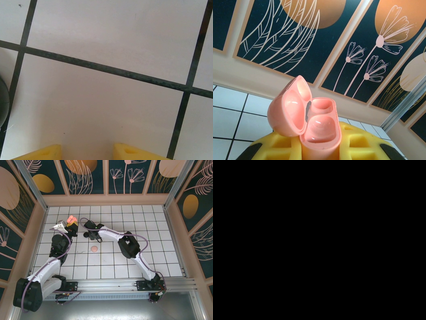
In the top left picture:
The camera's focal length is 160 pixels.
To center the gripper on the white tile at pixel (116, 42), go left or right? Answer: right
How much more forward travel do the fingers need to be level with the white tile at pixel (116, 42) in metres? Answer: 0.028 m
